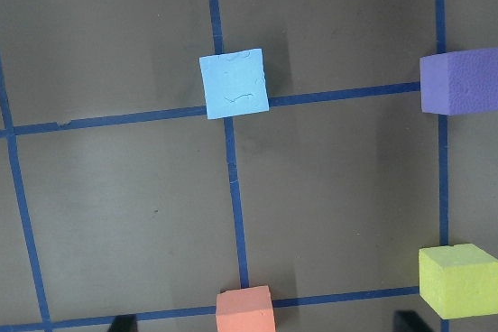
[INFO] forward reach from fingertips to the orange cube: 27.2 cm
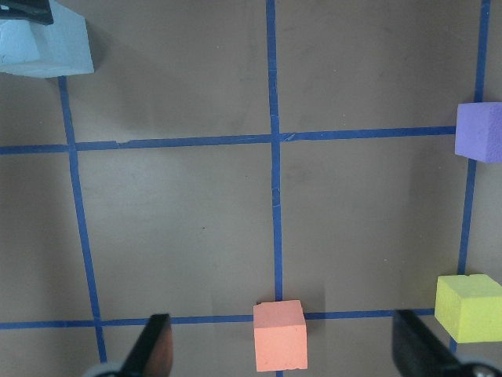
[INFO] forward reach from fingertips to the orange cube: 26.6 cm
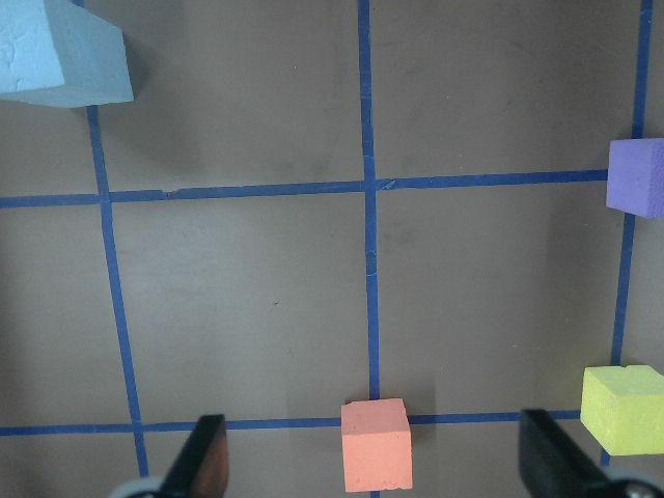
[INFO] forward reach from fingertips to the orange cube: 26.9 cm
